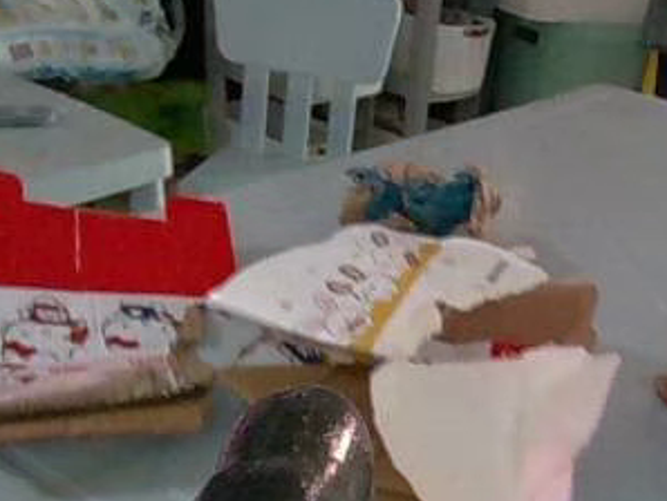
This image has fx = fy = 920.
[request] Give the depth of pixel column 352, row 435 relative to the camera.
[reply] 0.095 meters.
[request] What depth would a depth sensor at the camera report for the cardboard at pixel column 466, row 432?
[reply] 0.257 meters.
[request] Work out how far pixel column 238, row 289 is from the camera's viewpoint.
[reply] 0.308 meters.
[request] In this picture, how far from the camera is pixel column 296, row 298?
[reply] 0.303 meters.
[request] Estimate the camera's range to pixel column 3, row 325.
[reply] 0.336 meters.
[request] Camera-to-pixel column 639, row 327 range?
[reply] 0.414 meters.
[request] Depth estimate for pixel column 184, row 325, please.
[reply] 0.341 meters.
